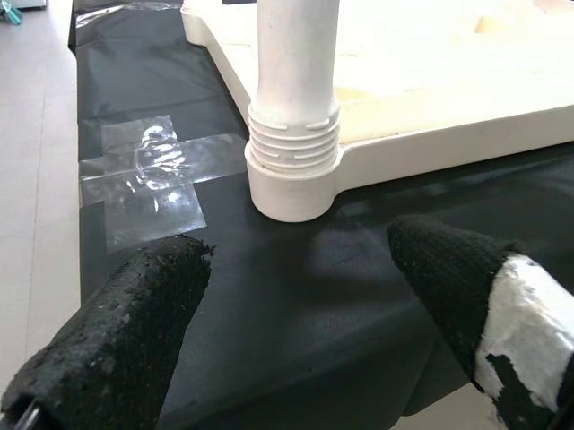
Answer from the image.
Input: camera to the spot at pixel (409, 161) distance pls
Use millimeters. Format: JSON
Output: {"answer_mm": 220}
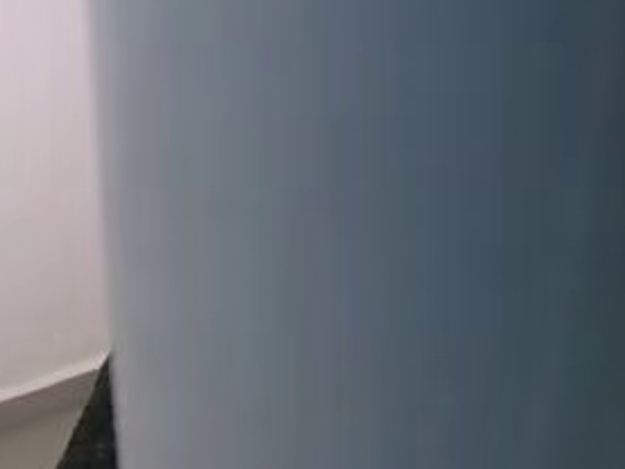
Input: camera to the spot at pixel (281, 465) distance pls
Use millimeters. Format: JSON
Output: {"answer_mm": 50}
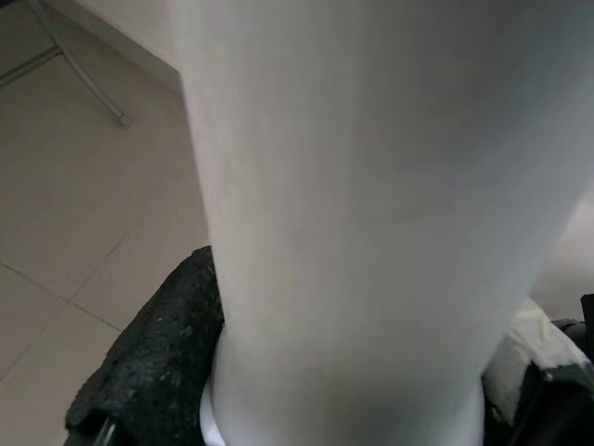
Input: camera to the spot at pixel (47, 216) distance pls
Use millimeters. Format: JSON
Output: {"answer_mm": 813}
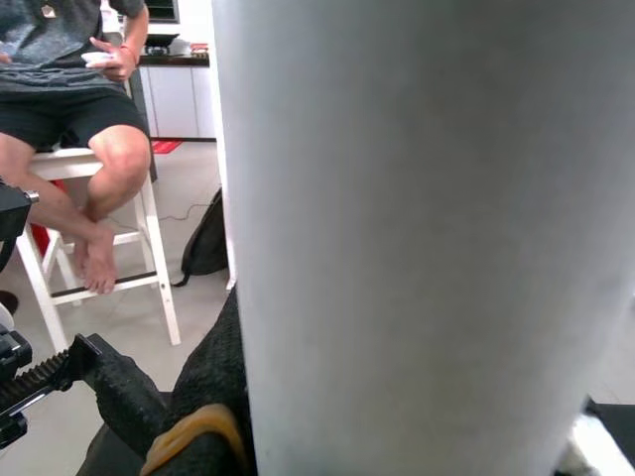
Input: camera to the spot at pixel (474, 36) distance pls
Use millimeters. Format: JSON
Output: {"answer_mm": 46}
